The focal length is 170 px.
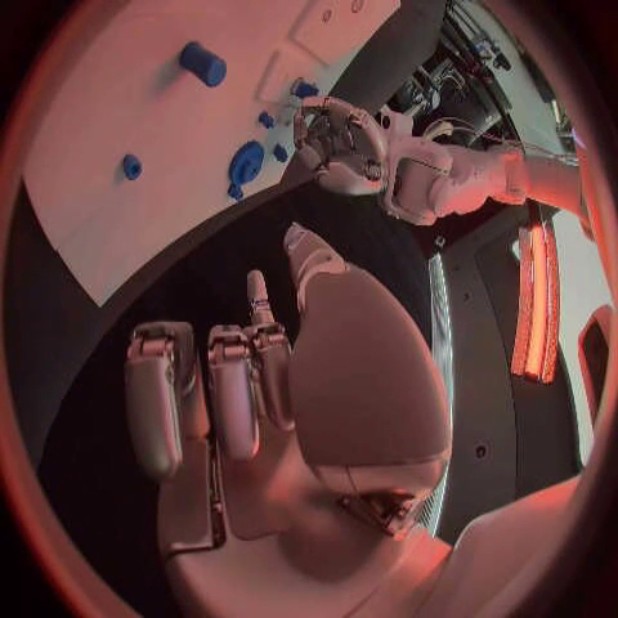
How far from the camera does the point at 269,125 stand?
172 mm

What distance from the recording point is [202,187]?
186 millimetres

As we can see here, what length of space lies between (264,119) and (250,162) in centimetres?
5.4

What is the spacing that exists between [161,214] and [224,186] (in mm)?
104

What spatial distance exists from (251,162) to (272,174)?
4.88 inches

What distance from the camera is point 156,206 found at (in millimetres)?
137

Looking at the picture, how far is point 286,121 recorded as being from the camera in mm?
205

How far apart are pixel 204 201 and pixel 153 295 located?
0.517 feet

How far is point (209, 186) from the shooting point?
19.4cm

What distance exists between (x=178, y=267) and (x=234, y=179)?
0.169 m

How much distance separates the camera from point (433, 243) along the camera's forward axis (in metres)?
2.072

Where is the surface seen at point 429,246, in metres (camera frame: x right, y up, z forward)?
(1.835, 0.734, 2.109)

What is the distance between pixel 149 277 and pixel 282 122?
284 mm

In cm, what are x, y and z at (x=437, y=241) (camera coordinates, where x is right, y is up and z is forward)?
(193.6, 79.0, 203.3)

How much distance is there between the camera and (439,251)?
2.082 metres

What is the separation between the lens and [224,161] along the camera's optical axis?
0.183 meters

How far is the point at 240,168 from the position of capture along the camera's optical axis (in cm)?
20.4

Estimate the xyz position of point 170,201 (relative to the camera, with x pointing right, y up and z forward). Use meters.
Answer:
(-0.155, 0.100, 0.152)
